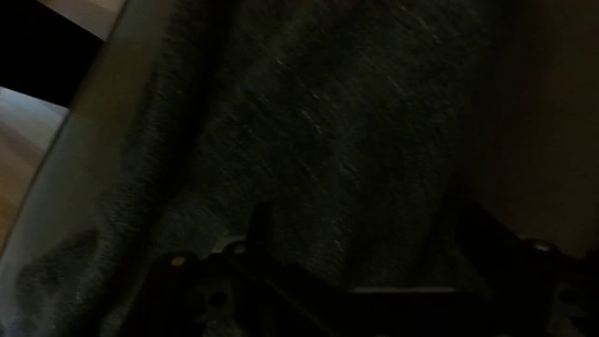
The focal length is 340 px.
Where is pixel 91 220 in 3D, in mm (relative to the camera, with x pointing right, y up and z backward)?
(-231, -55, -378)

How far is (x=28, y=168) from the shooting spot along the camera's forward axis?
3.530ft

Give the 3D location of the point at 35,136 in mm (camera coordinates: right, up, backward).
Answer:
(-837, 107, -1082)

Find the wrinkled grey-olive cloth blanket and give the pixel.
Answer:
(318,141)

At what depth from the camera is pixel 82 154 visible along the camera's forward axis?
1.298 feet

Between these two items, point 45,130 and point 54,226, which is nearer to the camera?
point 54,226

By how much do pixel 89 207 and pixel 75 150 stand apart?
0.073 m

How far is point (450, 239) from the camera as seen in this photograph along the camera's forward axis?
221 mm

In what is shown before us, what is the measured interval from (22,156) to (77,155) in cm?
93.1

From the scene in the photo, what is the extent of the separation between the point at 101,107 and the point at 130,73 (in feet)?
0.175

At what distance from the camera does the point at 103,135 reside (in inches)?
15.28

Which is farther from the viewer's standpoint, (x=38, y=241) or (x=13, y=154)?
(x=13, y=154)

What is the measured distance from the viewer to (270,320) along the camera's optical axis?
0.321ft

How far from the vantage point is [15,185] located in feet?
3.555

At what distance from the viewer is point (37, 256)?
399 millimetres

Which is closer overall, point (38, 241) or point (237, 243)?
point (237, 243)

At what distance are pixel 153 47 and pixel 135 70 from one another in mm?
33

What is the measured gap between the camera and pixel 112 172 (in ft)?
1.238
